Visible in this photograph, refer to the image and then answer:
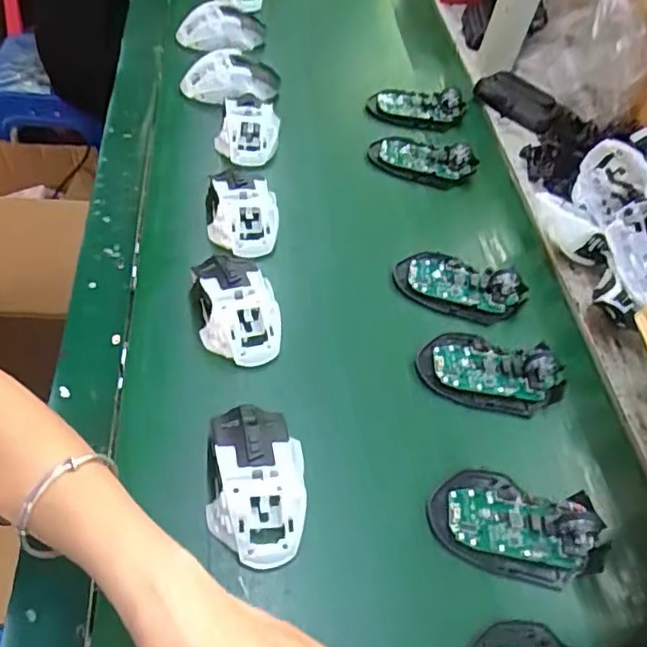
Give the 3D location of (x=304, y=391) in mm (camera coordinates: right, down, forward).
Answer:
(-19, 65, 562)

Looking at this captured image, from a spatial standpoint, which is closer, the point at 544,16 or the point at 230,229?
the point at 230,229

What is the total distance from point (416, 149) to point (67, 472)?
532mm

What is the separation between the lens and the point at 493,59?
840 mm

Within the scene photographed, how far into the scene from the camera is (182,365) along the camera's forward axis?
486 mm

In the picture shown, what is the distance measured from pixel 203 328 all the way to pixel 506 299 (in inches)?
10.67

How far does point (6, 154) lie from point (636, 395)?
110.6 centimetres

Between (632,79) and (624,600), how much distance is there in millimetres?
555

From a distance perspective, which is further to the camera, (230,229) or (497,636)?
(230,229)

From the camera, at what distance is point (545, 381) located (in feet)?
1.67

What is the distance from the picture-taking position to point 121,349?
46.8 centimetres

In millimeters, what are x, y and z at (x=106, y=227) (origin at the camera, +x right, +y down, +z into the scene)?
(-202, -88, 551)

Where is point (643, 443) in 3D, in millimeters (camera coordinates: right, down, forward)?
(249, 97, 505)

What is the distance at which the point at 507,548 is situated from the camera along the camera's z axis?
0.41m

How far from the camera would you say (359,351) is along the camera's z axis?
55.9cm

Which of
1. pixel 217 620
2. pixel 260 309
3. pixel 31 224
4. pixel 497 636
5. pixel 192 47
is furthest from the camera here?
pixel 31 224

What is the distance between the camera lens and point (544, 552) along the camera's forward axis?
1.354 ft

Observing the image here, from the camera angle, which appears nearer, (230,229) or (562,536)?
(562,536)

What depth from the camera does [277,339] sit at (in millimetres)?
492

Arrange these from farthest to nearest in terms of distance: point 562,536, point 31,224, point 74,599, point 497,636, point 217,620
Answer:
point 31,224 → point 562,536 → point 497,636 → point 74,599 → point 217,620

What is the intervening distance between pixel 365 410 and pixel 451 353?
93 mm

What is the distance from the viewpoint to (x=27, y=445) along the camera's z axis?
32.7 cm

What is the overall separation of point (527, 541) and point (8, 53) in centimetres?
121.0
